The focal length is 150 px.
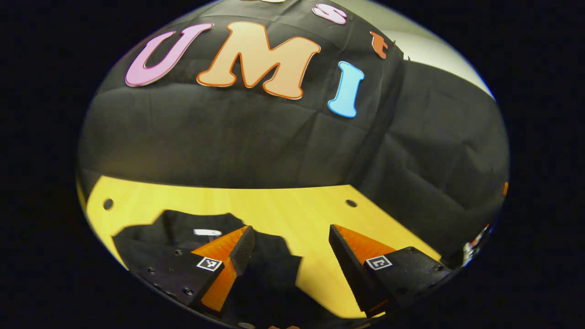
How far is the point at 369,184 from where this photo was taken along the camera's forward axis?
0.781 meters

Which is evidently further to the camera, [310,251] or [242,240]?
[310,251]

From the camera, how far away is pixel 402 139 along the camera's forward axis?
0.647 metres

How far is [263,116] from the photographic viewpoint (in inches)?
16.43

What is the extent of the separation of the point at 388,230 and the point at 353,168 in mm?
425

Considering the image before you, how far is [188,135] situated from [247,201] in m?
0.277

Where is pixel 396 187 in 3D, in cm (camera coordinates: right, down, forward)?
(57.6, 13.2, 64.5)

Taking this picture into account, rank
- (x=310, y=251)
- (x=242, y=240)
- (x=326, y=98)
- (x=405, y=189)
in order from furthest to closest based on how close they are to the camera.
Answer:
(x=405, y=189) > (x=326, y=98) > (x=310, y=251) > (x=242, y=240)

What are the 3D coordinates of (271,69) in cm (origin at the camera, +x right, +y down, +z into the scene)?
(-6.3, -32.7, 33.8)

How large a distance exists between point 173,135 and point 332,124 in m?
0.564

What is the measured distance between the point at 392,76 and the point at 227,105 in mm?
964

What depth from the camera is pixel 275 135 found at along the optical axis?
18.13 inches

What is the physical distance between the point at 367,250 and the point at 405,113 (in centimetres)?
93.9

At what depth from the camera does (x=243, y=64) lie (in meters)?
0.294

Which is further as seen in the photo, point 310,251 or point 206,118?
point 206,118

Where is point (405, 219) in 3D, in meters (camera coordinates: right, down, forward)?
(0.612, 0.326, 0.558)

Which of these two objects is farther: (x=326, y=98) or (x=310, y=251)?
(x=326, y=98)

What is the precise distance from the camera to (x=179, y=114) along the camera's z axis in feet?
0.954

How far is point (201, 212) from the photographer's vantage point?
0.291m

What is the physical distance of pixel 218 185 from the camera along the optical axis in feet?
1.445

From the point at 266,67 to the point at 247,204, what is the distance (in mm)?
454

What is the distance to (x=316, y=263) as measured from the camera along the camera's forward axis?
229 millimetres

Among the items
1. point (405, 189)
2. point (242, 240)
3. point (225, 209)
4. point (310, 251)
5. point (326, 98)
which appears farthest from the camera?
point (405, 189)
